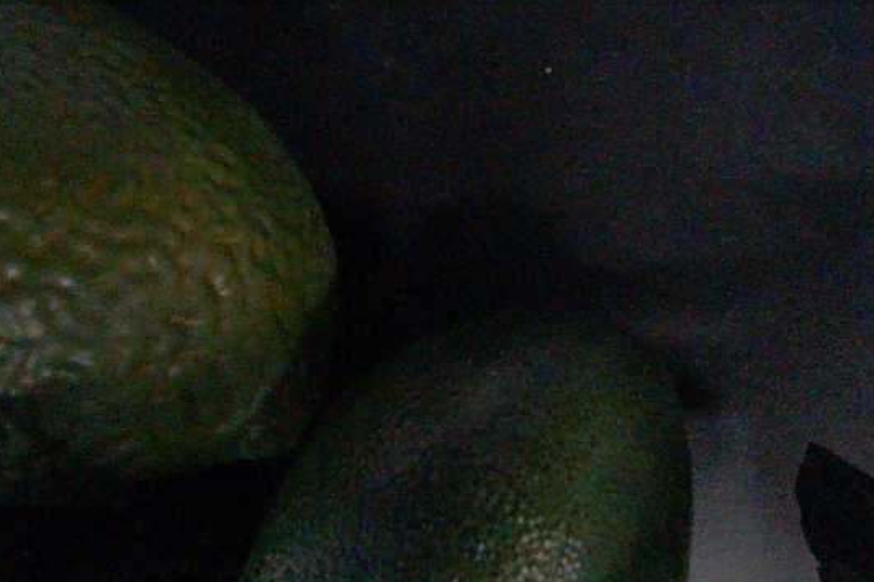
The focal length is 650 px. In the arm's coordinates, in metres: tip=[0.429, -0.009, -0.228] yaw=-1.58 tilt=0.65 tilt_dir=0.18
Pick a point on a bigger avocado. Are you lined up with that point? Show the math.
Bigger avocado: pixel (99, 228)
Spot straight below the gripper: (511, 464)
Gap right in the image ≈ -0.039 m
Gap up in the image ≈ 0.027 m
Image right, in the arm's axes = (cos(yaw), sin(yaw)) = (cos(-1.58), sin(-1.58)) = (-0.009, -1.000)
Image up, in the arm's axes = (-sin(yaw), cos(yaw)) = (1.000, -0.009)
Move = gap right × image right + gap up × image up = -0.039 × (-0.009, -1.000) + 0.027 × (1.000, -0.009) = (0.027, 0.039) m
New position = tip + move = (0.429, -0.009) + (0.027, 0.039) = (0.456, 0.030) m
Length of the move = √(0.027² + 0.039²) = 0.047 m
Lined up (within 0.02 m)? 0.047 ≥ 0.02, so no
